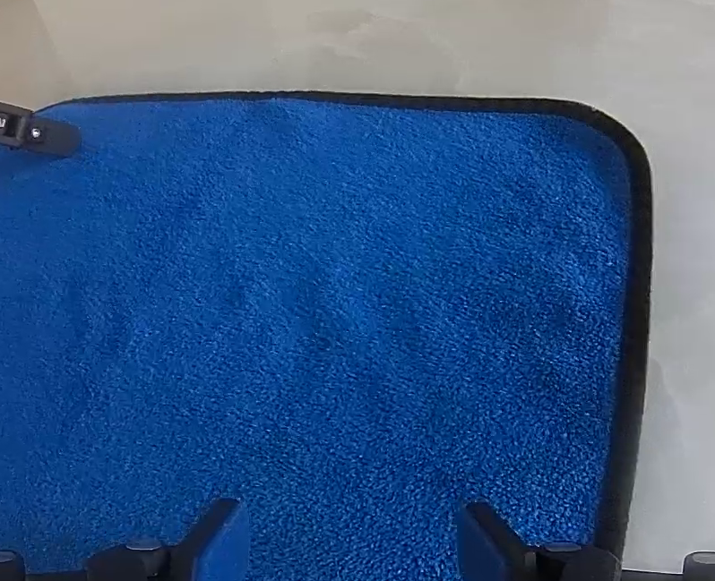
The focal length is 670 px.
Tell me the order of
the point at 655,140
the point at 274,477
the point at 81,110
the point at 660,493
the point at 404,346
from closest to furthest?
the point at 660,493
the point at 274,477
the point at 404,346
the point at 655,140
the point at 81,110

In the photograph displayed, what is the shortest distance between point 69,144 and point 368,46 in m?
0.17

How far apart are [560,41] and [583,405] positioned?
230mm

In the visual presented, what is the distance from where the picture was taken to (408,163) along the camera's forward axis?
0.934 feet

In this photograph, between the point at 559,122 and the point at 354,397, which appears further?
the point at 559,122

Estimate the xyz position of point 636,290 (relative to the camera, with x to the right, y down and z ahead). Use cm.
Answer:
(9.8, -0.2, 22.2)

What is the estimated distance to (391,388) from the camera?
0.21m

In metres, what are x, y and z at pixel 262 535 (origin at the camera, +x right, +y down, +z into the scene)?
(-0.028, 0.073, 0.190)

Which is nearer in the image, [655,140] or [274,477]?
[274,477]

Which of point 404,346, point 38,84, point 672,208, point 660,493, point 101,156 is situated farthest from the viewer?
point 38,84

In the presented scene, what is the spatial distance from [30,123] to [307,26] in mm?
175

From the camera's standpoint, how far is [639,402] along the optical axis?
19.4cm

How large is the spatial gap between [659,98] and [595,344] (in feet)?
0.52

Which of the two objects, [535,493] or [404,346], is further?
[404,346]

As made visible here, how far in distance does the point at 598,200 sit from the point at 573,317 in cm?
6.0

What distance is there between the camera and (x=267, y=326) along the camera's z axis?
0.24 metres

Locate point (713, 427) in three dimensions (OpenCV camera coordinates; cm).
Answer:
(11.3, 4.1, 18.8)

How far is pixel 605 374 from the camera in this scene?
204 mm

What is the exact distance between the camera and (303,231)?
0.27m

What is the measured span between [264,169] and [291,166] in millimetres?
13

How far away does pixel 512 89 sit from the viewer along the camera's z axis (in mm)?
316

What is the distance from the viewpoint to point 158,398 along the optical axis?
0.23 m

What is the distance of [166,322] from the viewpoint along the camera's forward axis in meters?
0.25
